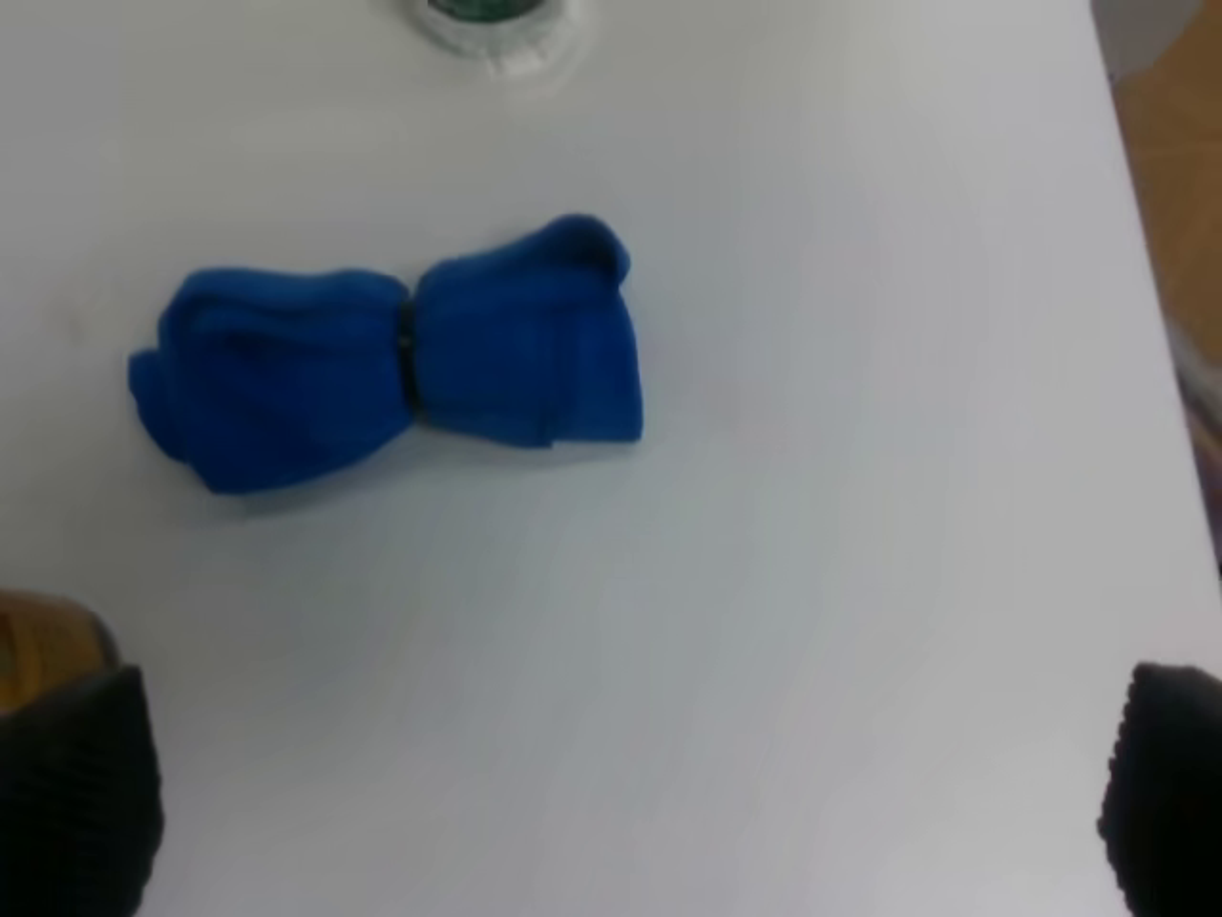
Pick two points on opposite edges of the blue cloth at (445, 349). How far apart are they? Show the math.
Physical span: about 16.0 cm
Edge pixels: (133, 392), (630, 324)
Span in the image = sqrt((630 - 133)^2 + (392 - 324)^2) = 502 px
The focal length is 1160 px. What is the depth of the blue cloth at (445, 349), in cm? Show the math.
Depth = focal length * physical span / span in the image = 1160 * 16.0 / 502 = 37.0 cm
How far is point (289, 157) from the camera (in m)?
0.43
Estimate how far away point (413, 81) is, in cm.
44.0
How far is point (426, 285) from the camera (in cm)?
36.9
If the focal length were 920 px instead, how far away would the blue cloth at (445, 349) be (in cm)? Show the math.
Depth = focal length * physical span / span in the image = 920 * 16.0 / 502 = 29.3 cm
